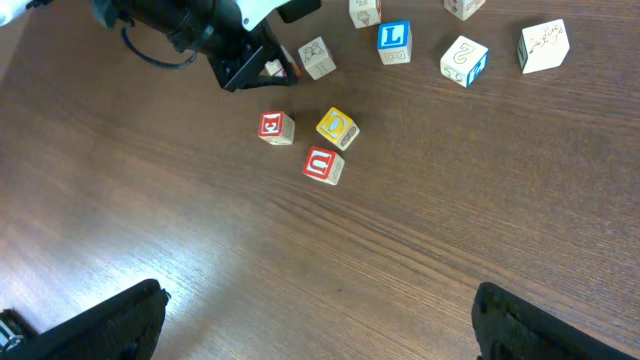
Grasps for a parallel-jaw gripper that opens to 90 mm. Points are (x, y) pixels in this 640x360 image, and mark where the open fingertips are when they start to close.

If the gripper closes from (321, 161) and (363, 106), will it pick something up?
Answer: No

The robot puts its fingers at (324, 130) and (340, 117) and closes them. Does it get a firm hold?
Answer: No

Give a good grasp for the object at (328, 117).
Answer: [[310, 122], [371, 148]]

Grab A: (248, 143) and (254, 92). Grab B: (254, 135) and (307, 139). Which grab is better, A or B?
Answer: B

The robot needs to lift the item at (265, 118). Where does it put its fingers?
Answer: [[280, 162], [285, 101]]

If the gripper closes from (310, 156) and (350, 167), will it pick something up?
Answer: Yes

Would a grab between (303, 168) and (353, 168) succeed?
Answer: Yes

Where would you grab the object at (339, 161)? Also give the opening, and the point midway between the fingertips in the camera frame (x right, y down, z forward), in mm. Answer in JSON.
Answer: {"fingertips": [[298, 175], [359, 159]], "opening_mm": 73, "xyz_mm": [12, -13, 359]}

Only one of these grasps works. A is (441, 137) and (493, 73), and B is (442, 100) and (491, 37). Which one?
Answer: B

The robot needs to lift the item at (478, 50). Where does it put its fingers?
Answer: [[440, 91], [488, 44]]

